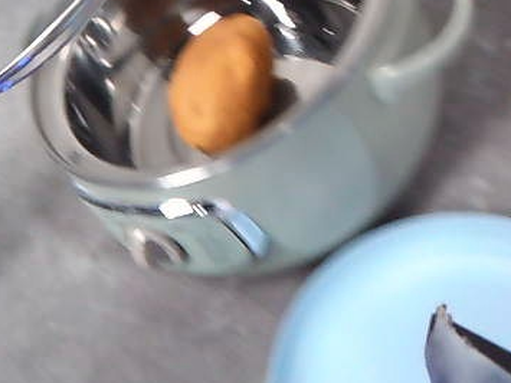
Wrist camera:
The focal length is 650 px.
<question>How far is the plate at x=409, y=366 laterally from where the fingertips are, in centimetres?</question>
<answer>Right by 11.5 cm</answer>
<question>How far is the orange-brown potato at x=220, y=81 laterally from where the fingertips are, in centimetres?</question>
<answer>Right by 1.2 cm</answer>
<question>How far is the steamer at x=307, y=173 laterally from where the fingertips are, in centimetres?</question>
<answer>Right by 5.5 cm</answer>
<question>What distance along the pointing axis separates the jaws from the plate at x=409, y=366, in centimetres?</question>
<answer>18.8 cm</answer>
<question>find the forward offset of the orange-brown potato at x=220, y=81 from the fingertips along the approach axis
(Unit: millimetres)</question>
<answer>280 mm</answer>
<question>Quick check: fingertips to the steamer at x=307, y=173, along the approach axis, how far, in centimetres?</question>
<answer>20.3 cm</answer>
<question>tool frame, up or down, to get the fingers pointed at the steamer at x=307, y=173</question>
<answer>Down</answer>
